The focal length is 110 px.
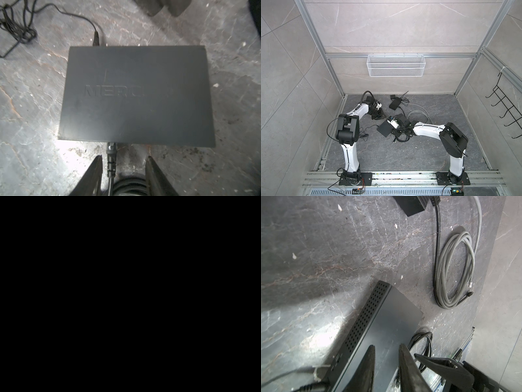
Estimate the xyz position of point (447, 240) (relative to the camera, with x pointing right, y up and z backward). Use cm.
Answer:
(12.3, 11.1, -24.2)

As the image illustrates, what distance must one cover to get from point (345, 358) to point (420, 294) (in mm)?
164

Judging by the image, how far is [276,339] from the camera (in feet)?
0.310

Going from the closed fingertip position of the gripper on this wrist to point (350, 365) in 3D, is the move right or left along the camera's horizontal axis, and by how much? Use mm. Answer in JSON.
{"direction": "left", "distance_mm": 41}

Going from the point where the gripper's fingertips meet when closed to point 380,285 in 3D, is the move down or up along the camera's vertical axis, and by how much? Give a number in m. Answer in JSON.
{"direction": "up", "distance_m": 0.056}

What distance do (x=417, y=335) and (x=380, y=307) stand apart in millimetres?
164

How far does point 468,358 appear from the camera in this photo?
0.812m

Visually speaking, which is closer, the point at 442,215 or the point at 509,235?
the point at 442,215

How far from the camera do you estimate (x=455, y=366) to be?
192 millimetres

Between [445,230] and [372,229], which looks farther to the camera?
[445,230]

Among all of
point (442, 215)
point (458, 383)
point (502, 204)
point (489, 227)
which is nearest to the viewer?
point (458, 383)

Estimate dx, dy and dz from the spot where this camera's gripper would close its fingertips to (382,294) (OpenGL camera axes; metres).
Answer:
(-0.006, 0.047, -0.035)

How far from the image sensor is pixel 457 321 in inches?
17.89

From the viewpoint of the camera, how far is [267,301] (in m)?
0.084

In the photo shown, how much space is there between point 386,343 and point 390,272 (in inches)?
3.66

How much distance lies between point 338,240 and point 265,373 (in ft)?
0.428

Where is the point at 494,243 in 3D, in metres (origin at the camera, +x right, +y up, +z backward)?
(0.527, 0.244, -0.573)

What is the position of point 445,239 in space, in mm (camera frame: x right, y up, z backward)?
(115, 109, -235)

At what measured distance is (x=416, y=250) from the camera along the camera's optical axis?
184mm

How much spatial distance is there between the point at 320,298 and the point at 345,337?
0.058 meters

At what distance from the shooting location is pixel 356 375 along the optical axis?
0.069m

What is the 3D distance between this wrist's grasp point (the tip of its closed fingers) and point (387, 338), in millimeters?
56

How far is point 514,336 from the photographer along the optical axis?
606 millimetres

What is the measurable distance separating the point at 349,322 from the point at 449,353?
50.9 centimetres

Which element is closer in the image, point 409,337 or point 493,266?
point 409,337

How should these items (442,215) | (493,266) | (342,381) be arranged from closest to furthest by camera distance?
1. (342,381)
2. (442,215)
3. (493,266)

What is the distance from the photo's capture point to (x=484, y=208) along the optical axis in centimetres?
34.2
